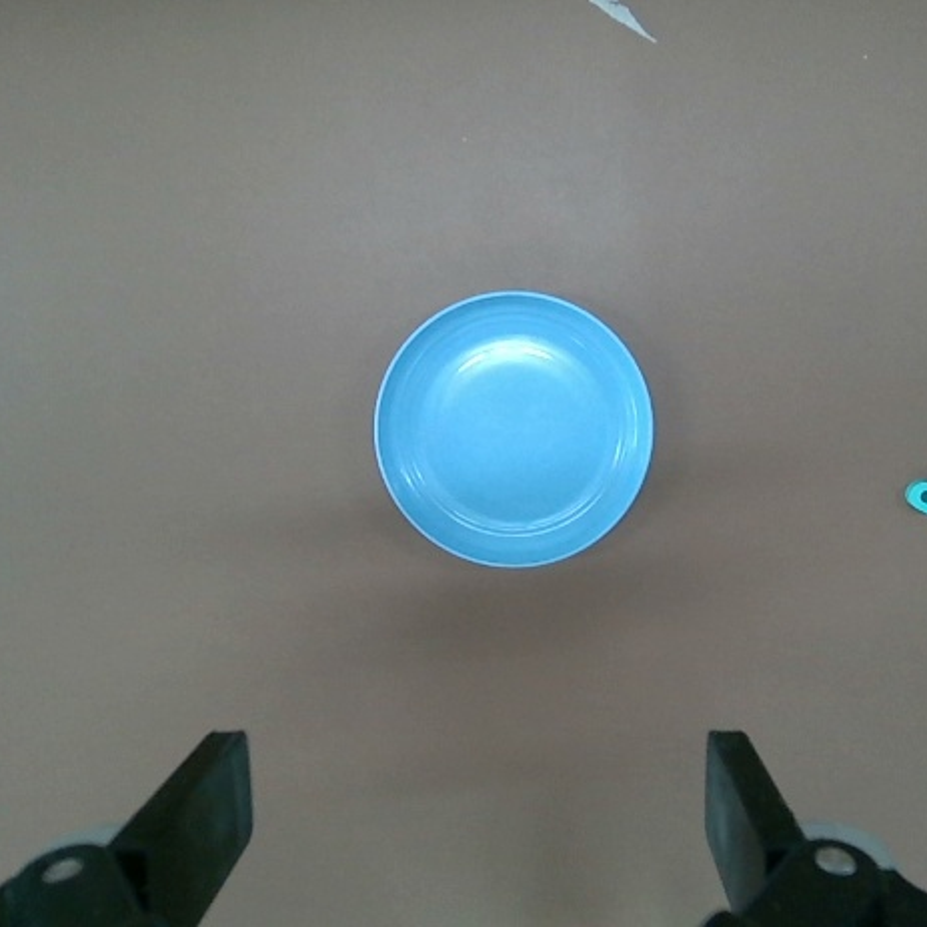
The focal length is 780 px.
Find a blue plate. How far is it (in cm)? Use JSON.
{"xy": [511, 405], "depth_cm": 56.4}
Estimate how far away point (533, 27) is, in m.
0.528
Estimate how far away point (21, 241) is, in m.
0.543
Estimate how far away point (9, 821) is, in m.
0.615
